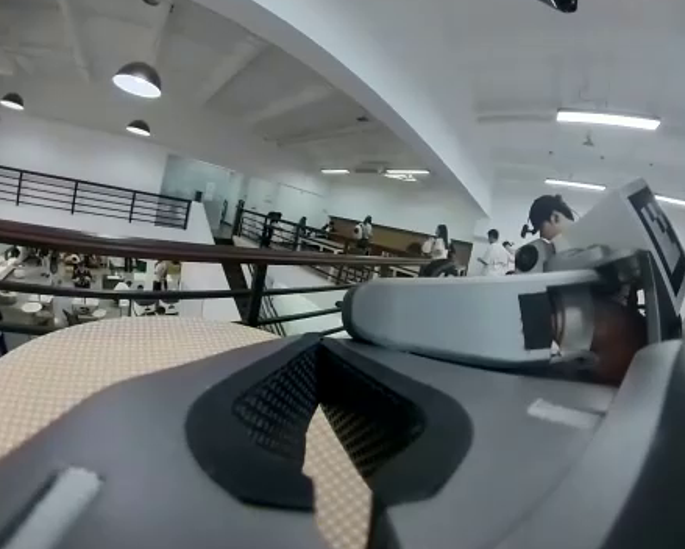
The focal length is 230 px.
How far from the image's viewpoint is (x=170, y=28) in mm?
2043

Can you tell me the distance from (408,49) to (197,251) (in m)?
2.753

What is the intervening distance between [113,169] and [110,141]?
0.861 m

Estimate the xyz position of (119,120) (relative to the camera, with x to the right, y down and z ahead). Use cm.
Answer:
(-609.8, -386.9, 382.9)

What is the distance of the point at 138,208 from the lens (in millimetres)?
5490

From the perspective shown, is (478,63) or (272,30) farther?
(478,63)

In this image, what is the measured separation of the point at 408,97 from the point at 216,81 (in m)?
5.100

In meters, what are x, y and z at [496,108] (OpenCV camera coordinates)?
(2.959, -2.860, 3.250)

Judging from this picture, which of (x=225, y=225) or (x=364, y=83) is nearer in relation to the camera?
(x=364, y=83)

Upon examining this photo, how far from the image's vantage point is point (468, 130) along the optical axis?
3585mm

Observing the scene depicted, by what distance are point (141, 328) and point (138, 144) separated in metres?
7.902

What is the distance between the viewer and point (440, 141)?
8.433 ft

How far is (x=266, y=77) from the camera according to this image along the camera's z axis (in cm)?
363.9

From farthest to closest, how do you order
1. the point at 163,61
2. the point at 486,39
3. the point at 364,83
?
the point at 163,61 > the point at 486,39 > the point at 364,83

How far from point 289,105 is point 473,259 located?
656.8 centimetres

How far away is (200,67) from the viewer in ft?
10.946

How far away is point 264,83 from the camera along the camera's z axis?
3877 millimetres

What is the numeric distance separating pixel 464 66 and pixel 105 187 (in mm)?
9070

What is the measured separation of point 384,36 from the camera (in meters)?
1.410

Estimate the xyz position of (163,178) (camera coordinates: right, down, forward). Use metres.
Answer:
(-5.735, -2.833, 5.810)

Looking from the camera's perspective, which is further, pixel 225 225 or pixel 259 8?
pixel 225 225

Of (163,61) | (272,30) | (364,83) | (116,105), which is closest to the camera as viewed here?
(272,30)

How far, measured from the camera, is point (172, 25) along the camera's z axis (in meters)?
1.979
